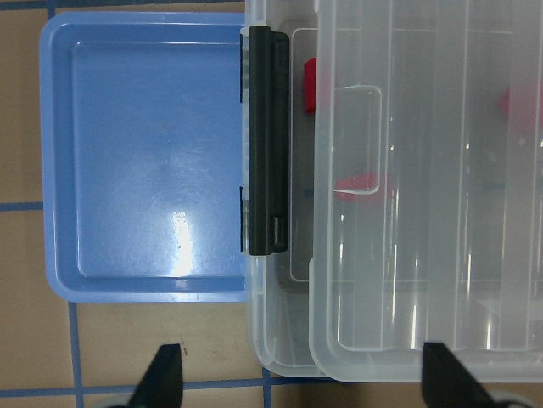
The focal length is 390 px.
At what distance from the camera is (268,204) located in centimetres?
31.6

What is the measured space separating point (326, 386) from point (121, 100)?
0.441 metres

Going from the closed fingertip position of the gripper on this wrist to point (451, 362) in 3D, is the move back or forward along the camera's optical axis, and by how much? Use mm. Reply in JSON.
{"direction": "back", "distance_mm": 34}

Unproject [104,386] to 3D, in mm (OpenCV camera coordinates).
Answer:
(-217, 233, 500)

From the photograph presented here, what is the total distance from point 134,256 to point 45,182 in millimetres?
133

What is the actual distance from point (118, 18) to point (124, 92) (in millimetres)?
82

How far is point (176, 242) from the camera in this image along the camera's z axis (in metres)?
0.489

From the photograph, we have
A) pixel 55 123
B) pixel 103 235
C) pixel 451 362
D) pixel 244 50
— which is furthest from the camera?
pixel 103 235

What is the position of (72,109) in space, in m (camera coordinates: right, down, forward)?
(-0.246, -0.115, 0.475)

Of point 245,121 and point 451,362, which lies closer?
point 451,362

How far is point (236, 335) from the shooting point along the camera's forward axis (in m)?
0.499

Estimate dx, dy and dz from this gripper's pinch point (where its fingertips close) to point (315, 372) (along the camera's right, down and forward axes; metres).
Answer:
(0.021, 0.080, 0.162)

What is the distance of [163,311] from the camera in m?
0.495

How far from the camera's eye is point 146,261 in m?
0.490

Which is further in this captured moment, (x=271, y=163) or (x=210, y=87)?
(x=210, y=87)

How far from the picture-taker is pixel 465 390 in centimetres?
11.3

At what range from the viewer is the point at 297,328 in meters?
0.397

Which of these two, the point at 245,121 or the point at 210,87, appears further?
the point at 210,87

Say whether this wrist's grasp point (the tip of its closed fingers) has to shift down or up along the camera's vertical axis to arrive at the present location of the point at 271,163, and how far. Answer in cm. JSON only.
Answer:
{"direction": "up", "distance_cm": 9.1}

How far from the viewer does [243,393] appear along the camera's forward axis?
50.4 cm

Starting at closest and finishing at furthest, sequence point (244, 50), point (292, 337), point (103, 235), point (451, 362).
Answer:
point (451, 362) → point (244, 50) → point (292, 337) → point (103, 235)

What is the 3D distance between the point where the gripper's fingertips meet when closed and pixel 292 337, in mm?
226

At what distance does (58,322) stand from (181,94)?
32.4cm

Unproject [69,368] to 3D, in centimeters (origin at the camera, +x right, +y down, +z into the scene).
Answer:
(-26.1, 20.9, 49.7)

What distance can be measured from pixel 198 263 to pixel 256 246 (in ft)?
0.653

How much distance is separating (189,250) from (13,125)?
0.264 meters

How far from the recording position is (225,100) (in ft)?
1.573
